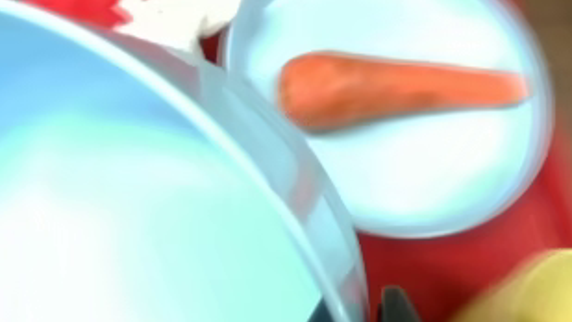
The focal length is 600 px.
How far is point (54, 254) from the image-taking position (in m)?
0.145

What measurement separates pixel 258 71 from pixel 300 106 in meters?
0.046

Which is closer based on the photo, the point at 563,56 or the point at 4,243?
the point at 4,243

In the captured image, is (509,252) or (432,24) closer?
(509,252)

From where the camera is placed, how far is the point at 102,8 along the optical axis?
33.6 cm

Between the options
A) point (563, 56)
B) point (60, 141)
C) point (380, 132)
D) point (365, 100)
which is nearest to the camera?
point (60, 141)

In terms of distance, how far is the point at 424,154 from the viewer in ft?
1.083

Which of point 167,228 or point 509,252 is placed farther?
point 509,252

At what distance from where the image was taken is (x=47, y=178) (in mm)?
143

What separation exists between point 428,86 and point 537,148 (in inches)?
2.95

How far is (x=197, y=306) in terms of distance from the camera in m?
0.143

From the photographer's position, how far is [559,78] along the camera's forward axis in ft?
1.225

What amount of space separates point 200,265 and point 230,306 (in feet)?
0.037

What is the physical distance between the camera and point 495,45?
0.359m

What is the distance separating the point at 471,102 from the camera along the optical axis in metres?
0.328

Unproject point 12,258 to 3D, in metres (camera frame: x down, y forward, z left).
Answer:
(0.021, 0.145, 0.060)

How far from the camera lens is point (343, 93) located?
0.293 meters

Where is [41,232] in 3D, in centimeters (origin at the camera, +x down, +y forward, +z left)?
(1.5, 14.5, 5.4)

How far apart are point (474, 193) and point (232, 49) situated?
0.500 feet

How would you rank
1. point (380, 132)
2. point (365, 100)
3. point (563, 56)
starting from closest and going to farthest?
point (365, 100) → point (380, 132) → point (563, 56)

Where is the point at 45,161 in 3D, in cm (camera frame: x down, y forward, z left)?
(0.0, 14.2, 5.2)

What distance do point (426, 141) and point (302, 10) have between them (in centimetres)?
10.6

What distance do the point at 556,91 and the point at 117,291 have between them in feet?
1.042
